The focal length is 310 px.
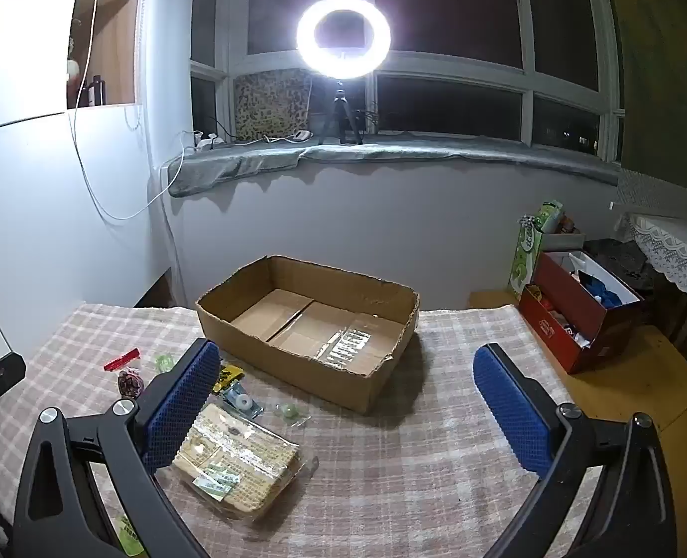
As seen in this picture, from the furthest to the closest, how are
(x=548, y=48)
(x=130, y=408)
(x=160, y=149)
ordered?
(x=548, y=48) > (x=160, y=149) > (x=130, y=408)

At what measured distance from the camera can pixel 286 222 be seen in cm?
81.8

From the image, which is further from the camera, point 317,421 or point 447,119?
point 447,119

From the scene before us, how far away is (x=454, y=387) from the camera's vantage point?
32.4cm

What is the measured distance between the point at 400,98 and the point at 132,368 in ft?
4.921

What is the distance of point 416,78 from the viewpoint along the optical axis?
1245mm

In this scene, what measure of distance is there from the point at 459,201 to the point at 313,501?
0.785m

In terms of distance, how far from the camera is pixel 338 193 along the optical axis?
782 mm

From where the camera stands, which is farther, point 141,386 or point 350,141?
point 350,141

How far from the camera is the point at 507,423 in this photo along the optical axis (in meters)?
0.080

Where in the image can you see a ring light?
[343, 39]

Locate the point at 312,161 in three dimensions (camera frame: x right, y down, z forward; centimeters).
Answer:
(-7.9, -30.0, 74.3)

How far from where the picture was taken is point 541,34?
1.032m

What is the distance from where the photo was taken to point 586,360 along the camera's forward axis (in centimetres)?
56.0

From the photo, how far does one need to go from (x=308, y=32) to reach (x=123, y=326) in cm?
84.6

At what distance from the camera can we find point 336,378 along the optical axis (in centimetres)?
28.3

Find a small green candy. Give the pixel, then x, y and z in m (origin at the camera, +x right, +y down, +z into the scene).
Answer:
(288, 410), at (-0.058, 0.141, 0.303)

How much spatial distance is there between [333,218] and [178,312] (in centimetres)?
48.7

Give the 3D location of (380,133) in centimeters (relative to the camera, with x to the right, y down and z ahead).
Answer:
(17.9, -69.5, 135.2)
